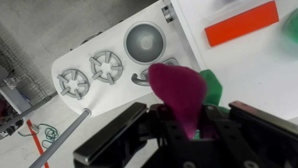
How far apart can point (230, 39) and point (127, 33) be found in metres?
0.460

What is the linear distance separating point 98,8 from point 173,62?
27.11 inches

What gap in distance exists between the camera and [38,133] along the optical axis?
143.9 centimetres

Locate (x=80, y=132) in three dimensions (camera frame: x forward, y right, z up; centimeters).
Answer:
(139.7, -55.3, -39.7)

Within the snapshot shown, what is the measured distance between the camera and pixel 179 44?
637mm

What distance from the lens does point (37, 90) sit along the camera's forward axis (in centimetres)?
122.6

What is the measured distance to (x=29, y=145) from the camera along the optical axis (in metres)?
1.504

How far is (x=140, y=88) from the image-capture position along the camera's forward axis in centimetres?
71.2

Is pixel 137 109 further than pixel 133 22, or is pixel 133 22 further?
pixel 133 22

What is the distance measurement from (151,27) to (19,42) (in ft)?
3.477

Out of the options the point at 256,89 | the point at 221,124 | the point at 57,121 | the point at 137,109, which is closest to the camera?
the point at 221,124

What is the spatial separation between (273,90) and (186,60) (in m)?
0.396

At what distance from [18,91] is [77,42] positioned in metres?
0.514

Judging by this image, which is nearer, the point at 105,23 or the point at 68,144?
the point at 105,23

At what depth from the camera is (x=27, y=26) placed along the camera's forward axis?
1.138 m

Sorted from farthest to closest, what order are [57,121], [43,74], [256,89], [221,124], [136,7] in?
[57,121] > [43,74] > [136,7] > [256,89] > [221,124]

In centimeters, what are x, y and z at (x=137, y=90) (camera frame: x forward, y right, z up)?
(71.8, -4.8, -2.9)

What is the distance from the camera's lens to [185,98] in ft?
0.471

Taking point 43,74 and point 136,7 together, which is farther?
point 43,74

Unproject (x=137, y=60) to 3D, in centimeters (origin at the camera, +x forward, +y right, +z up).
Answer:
(67.2, -4.5, 9.5)

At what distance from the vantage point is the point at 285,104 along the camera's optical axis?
0.922ft

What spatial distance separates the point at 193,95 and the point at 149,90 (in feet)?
1.852

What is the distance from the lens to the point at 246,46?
262 millimetres
